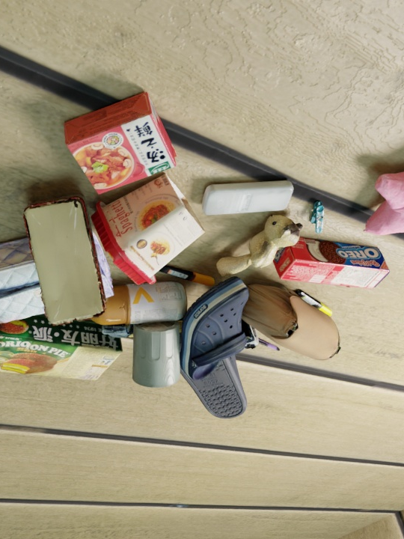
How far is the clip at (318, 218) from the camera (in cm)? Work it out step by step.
Endpoints: (319, 200), (316, 233)
True size ≈ 5.2 cm
Size in pixels = √((319 - 316)² + (233 - 200)²) = 33 px
Focal length ≈ 690 px
Depth = focal length × true size / size in pixels = 690 × 5.2 / 33 = 108.7 cm
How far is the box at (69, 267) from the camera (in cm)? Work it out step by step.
Endpoints: (54, 200), (80, 320)
True size ≈ 16.8 cm
Size in pixels = √((80 - 54)² + (320 - 200)²) = 123 px
Depth = focal length × true size / size in pixels = 690 × 16.8 / 123 = 94.2 cm
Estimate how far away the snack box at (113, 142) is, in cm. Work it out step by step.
Endpoints: (75, 159), (164, 126)
True size ≈ 12.2 cm
Size in pixels = √((164 - 75)² + (159 - 126)²) = 95 px
Depth = focal length × true size / size in pixels = 690 × 12.2 / 95 = 88.6 cm
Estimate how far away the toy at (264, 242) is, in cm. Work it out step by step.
Endpoints: (223, 278), (291, 219)
True size ≈ 14.6 cm
Size in pixels = √((291 - 223)² + (278 - 219)²) = 90 px
Depth = focal length × true size / size in pixels = 690 × 14.6 / 90 = 111.9 cm
